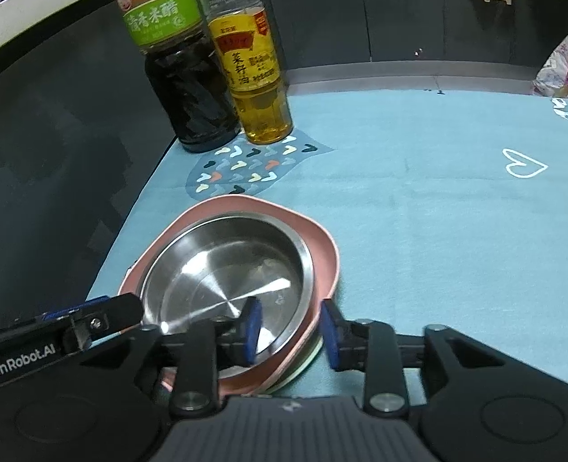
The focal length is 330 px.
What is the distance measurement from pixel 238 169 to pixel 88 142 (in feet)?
0.753

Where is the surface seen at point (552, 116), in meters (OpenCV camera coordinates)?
(0.308, -0.129, 0.273)

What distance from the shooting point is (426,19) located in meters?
1.051

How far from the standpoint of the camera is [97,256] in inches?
15.54

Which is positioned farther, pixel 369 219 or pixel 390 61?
pixel 390 61

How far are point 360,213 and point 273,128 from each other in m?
0.134

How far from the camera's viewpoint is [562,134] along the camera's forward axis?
0.254 metres

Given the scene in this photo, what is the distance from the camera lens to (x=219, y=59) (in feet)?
0.895

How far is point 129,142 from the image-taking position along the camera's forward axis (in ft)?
1.498

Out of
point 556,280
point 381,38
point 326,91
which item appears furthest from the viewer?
point 326,91

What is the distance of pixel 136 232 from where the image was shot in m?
0.295

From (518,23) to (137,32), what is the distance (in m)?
1.458

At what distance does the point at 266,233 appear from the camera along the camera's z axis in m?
0.188

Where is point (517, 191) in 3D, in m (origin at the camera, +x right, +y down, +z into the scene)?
(0.193, -0.032, 0.226)

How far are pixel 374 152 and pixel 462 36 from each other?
1.249 m

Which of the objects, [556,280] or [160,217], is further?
[160,217]

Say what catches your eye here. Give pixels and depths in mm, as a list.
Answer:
- table (443,241): 217 mm
- pink plate (324,252): 178 mm

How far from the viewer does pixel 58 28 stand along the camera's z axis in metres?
0.283
